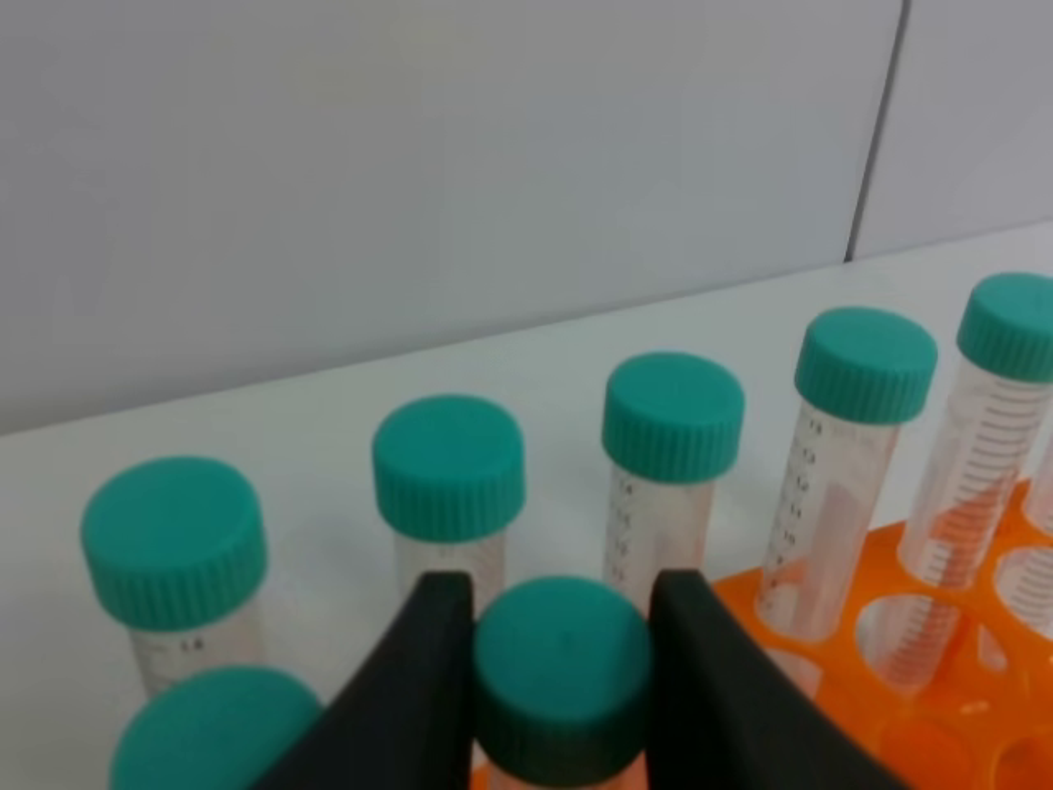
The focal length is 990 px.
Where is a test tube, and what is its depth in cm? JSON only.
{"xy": [563, 672], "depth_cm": 10.5}
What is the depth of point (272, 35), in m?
0.295
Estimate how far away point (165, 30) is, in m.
0.283
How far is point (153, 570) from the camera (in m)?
0.120
